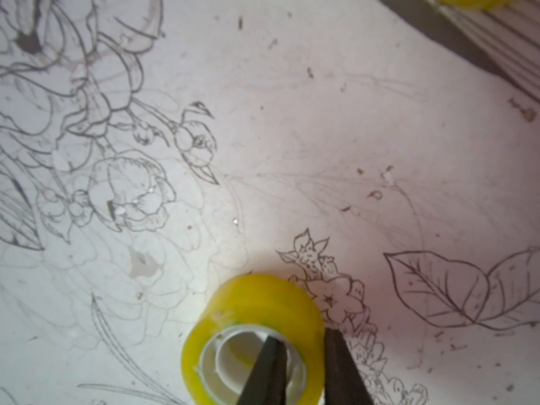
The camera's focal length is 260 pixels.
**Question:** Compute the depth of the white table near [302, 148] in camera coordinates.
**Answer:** 84 mm

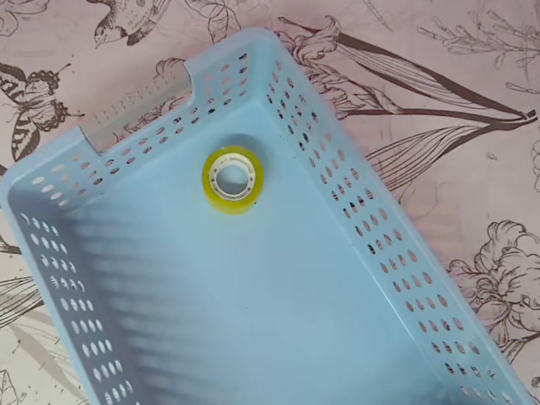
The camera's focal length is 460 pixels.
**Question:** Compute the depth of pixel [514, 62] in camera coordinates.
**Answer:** 421 mm

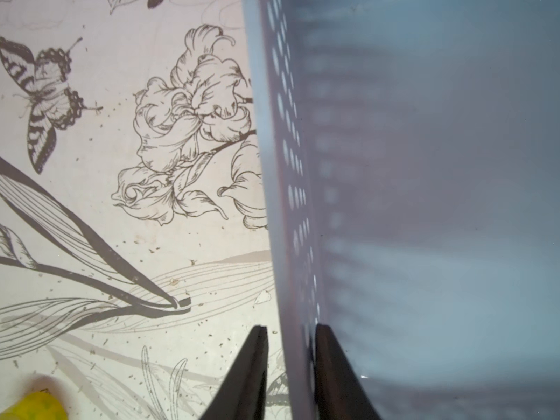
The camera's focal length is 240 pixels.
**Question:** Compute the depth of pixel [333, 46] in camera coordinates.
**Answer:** 146 mm

